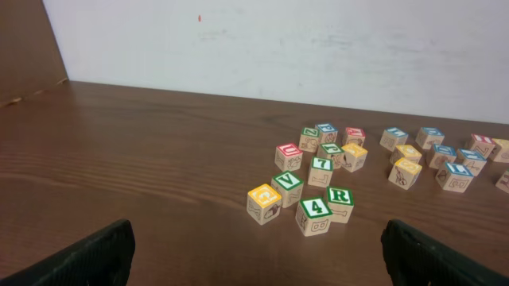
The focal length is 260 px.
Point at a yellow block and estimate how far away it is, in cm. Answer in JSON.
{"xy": [264, 194], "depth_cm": 30.2}
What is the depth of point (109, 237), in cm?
8.2
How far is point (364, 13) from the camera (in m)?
0.505
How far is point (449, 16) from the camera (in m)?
0.493
